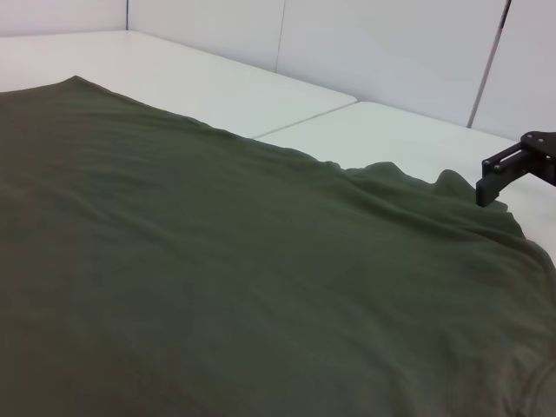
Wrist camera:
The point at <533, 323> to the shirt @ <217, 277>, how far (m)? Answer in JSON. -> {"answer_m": 0.220}
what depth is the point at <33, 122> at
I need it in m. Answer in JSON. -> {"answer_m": 0.590}
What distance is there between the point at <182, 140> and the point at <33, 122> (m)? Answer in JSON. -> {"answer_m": 0.165}
